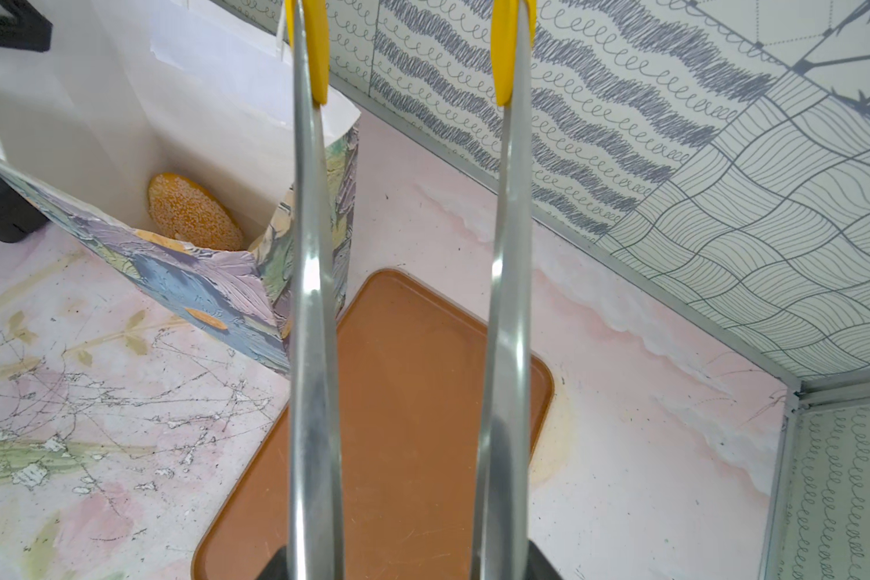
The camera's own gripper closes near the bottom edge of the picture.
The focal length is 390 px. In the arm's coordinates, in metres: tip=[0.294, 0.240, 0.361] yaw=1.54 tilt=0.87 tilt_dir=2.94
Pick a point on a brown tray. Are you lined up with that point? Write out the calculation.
Brown tray: at (412, 342)
Spot straight below the gripper: (336, 523)
Offset right in the image ~ 0.077 m
Offset up in the image ~ 0.190 m
Image right, in the arm's axes = (cos(yaw), sin(yaw)) = (cos(1.54), sin(1.54)) = (0.031, 1.000)
Image up, in the arm's axes = (-sin(yaw), cos(yaw)) = (-1.000, 0.031)
Move = offset right * image right + offset up * image up = 0.077 * (0.031, 1.000) + 0.190 * (-1.000, 0.031) = (-0.188, 0.083) m
Goal = tip + move = (0.294, 0.240) + (-0.188, 0.083) = (0.106, 0.323) m
Length of the move = sqrt((-0.188)**2 + 0.083**2) = 0.206 m
Lined up (within 0.02 m)? 0.206 >= 0.02, so no
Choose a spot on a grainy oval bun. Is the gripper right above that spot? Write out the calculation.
Grainy oval bun: at (191, 219)
Spot straight below the gripper: (336, 523)
Offset right in the image ~ -0.166 m
Offset up in the image ~ 0.259 m
Image right, in the arm's axes = (cos(yaw), sin(yaw)) = (cos(1.54), sin(1.54)) = (0.031, 1.000)
Image up, in the arm's axes = (-sin(yaw), cos(yaw)) = (-1.000, 0.031)
Move = offset right * image right + offset up * image up = -0.166 * (0.031, 1.000) + 0.259 * (-1.000, 0.031) = (-0.264, -0.158) m
Goal = tip + move = (0.294, 0.240) + (-0.264, -0.158) = (0.030, 0.082) m
Length of the move = sqrt((-0.264)**2 + (-0.158)**2) = 0.308 m
Lined up (within 0.02 m)? 0.308 >= 0.02, so no
